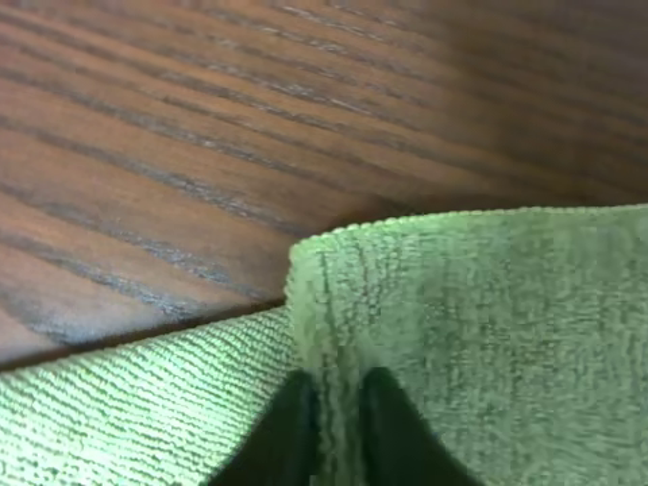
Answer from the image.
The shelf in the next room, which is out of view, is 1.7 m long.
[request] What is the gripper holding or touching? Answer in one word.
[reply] Cloth
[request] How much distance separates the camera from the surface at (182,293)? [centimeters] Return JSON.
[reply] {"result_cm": 11.1}
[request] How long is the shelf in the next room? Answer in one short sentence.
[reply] The shelf is 1.7 m long.
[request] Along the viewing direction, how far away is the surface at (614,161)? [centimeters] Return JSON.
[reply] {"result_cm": 11.6}
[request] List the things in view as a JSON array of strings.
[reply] ["green cloth", "dark wood-grain surface", "dark gripper fingers"]
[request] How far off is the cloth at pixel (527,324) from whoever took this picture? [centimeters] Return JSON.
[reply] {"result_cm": 10.3}
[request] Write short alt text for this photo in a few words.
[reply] Gripper at a folded green cloth on dark wood
